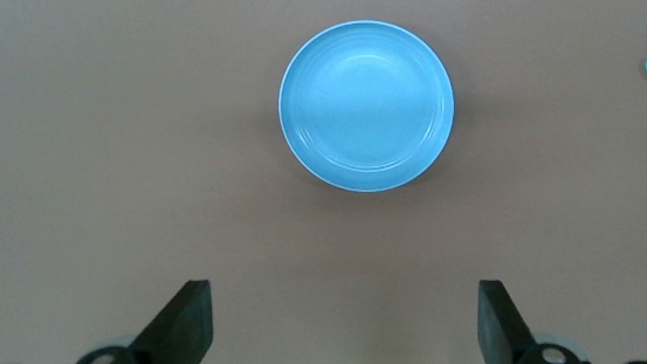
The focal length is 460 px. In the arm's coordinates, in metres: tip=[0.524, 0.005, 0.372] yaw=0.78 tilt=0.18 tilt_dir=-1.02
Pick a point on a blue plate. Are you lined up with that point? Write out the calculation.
Blue plate: pixel (366, 96)
Going straight down, the gripper lands at: (378, 89)
Offset right in the image ≈ -0.013 m
Offset up in the image ≈ -0.009 m
Image right, in the arm's axes = (cos(yaw), sin(yaw)) = (cos(0.78), sin(0.78)) = (0.711, 0.703)
Image up, in the arm's axes = (-sin(yaw), cos(yaw)) = (-0.703, 0.711)
Move = offset right × image right + offset up × image up = -0.013 × (0.711, 0.703) + (-0.009) × (-0.703, 0.711) = (-0.003, -0.016) m
New position = tip + move = (0.524, 0.005) + (-0.003, -0.016) = (0.521, -0.011) m
Distance to move = √((-0.003)² + (-0.016)²) = 0.016 m
Lined up (within 0.02 m)? 0.016 < 0.02, so yes
